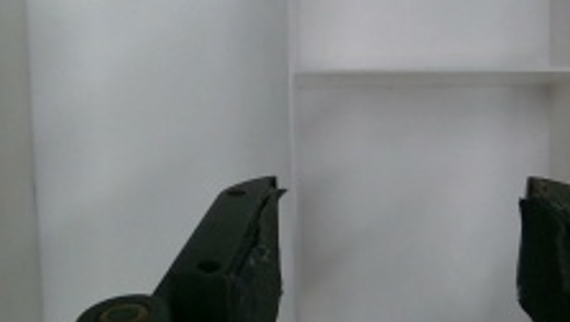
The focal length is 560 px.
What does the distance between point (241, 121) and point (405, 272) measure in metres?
0.065

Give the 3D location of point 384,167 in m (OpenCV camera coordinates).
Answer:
(0.029, 0.002, 0.160)

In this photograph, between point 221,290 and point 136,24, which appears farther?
point 136,24

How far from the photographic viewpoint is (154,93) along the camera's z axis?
6.48 inches

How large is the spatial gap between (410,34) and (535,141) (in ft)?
0.159

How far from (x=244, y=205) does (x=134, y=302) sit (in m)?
0.027

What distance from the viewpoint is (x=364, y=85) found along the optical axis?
0.525ft

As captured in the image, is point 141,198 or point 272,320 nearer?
point 272,320

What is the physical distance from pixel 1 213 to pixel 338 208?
0.089 meters

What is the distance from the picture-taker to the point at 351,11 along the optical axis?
16.0 cm

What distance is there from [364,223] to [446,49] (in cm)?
5.6

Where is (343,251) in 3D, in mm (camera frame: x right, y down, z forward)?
(18, 27, 161)

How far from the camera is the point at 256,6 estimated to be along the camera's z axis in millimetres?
162

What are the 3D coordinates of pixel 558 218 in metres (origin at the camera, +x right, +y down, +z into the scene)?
(0.045, 0.009, 0.086)

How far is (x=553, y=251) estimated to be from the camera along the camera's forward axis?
0.277 ft

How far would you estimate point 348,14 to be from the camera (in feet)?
0.526

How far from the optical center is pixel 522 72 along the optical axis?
0.146 m

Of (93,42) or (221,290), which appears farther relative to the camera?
(93,42)

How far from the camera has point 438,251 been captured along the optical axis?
158mm

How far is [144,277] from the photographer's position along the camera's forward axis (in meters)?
0.166

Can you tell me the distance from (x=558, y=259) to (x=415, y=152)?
0.079 m
